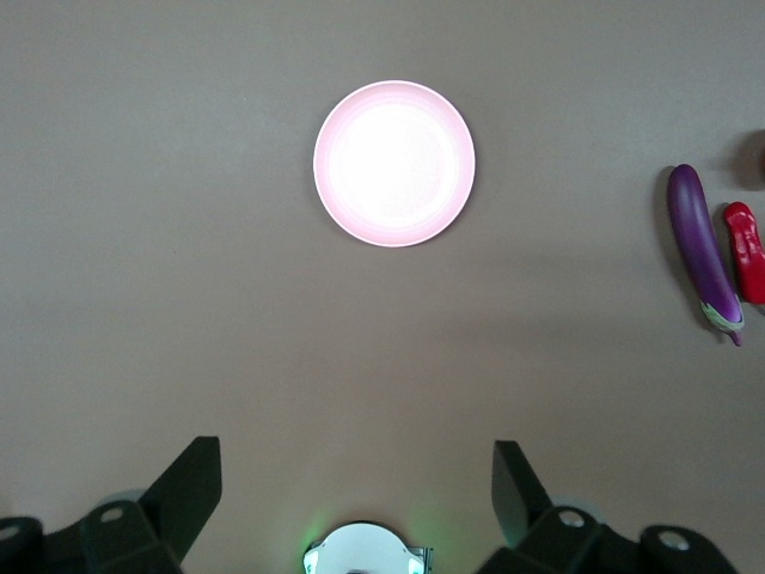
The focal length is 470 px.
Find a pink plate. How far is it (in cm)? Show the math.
Location: (395, 156)
Edge pixels: (393, 81), (393, 246)
Apparent size = 246 − 81 = 165 px
Actual size ≈ 19.8 cm
Distance = focal length × actual size ÷ apparent size = 470 × 19.8 ÷ 165 = 56.4 cm
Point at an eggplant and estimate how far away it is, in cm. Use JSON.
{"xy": [689, 214], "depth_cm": 55.5}
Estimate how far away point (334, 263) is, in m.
0.623
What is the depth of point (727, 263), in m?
0.600
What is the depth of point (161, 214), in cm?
61.9
